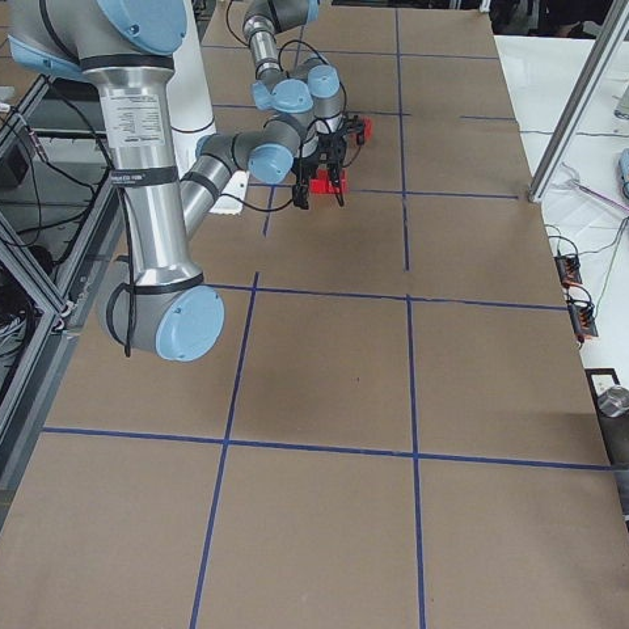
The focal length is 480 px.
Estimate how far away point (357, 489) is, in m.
0.965
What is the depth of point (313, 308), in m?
1.222
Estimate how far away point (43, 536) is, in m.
0.920
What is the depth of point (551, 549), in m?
0.907
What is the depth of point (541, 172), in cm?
136.5
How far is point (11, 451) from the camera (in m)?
1.863
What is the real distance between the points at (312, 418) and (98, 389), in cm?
48.7
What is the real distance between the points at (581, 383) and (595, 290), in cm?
40.3
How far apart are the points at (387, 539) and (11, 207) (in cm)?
246.5
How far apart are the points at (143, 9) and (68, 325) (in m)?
1.909
